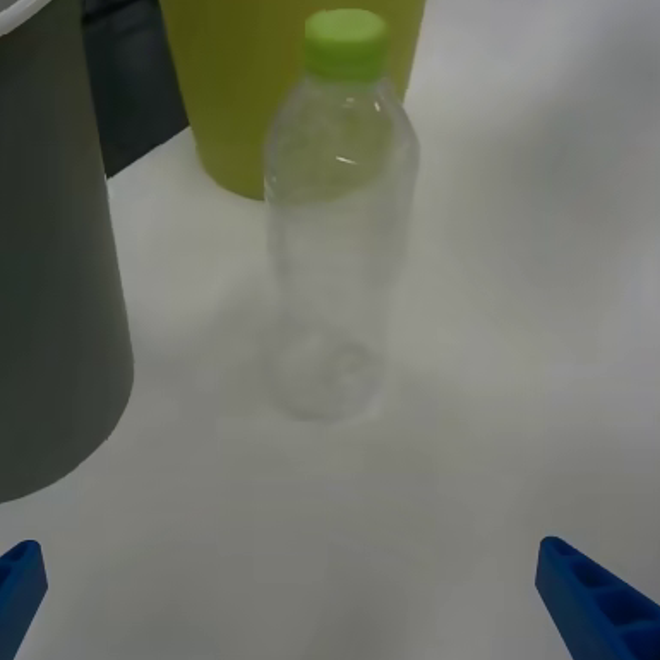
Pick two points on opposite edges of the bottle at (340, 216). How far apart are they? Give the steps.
Actual size ≈ 6.0 cm
Opposite edges: (268, 216), (408, 216)
Apparent size = 408 - 268 = 140 px
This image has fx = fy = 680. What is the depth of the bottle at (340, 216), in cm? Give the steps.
Distance = focal length × actual size / apparent size = 680 × 6.0 / 140 = 29.1 cm
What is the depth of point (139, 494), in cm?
34.5
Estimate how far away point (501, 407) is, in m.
0.379
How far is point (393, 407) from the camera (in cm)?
37.9
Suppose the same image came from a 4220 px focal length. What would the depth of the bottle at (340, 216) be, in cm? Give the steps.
Distance = focal length × actual size / apparent size = 4220 × 6.0 / 140 = 180.9 cm
